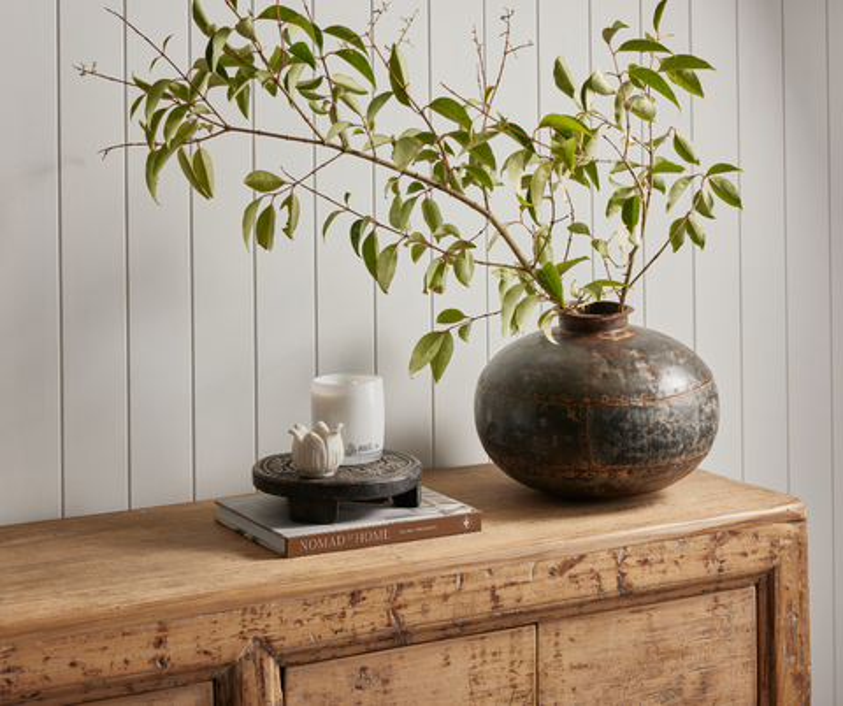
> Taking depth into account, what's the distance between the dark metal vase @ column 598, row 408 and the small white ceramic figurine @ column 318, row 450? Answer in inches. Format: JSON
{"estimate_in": 13.2}
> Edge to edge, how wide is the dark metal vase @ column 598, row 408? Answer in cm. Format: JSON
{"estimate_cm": 29.6}
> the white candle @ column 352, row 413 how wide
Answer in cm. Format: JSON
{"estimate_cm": 9.0}
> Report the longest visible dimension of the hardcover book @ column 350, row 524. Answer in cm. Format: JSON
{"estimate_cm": 30.4}
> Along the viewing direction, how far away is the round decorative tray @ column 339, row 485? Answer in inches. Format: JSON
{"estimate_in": 57.7}
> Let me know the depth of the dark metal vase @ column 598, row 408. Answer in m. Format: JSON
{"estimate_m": 1.537}
